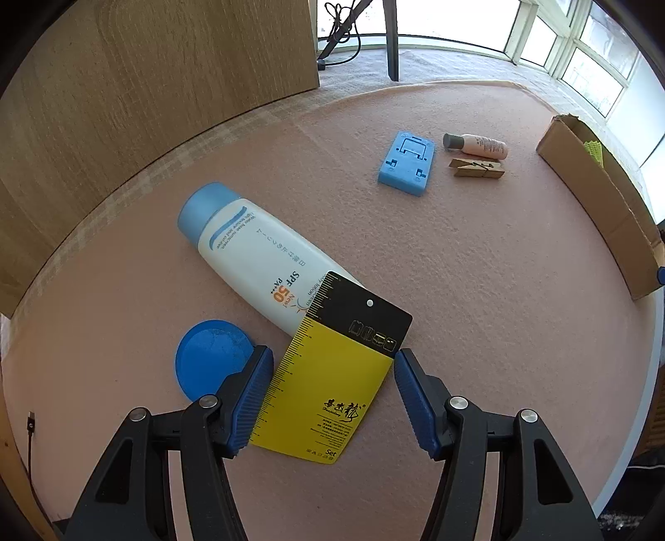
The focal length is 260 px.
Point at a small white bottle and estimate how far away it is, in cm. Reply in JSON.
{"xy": [275, 269], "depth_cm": 12.6}
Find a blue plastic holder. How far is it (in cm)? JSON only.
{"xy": [405, 167], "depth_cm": 18.2}
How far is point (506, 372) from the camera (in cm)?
13.2
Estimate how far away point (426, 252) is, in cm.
16.2
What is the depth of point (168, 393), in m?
0.123
